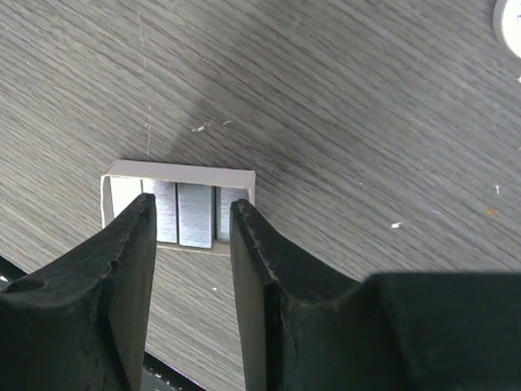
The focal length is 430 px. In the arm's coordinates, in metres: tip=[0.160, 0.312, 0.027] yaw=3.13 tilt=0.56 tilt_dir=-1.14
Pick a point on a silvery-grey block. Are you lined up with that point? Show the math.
Silvery-grey block: at (194, 194)
Going straight down, the gripper lands at: (196, 200)
Gap right in the image: about -0.001 m
Gap up in the image: about 0.002 m
Image right, in the arm's axes = (cos(yaw), sin(yaw)) = (cos(3.13), sin(3.13)) = (-1.000, 0.012)
Image up, in the arm's axes = (-sin(yaw), cos(yaw)) = (-0.012, -1.000)
Move = gap right * image right + gap up * image up = -0.001 * (-1.000, 0.012) + 0.002 * (-0.012, -1.000) = (0.001, -0.002) m
New position = tip + move = (0.160, 0.312) + (0.001, -0.002) = (0.161, 0.310) m
Distance to move = sqrt(0.001^2 + (-0.002)^2) = 0.002 m
Lined up (within 0.02 m)? 0.002 < 0.02, so yes
